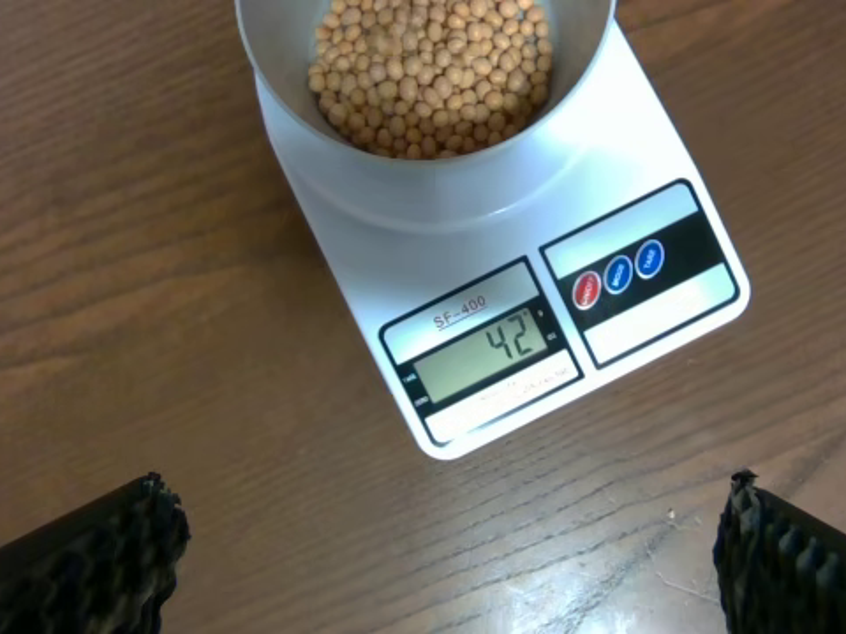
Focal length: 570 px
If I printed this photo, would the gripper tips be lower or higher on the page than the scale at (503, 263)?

Lower

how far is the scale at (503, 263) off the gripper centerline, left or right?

2.0 cm to the right

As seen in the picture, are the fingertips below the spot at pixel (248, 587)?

No

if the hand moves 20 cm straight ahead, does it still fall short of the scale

No

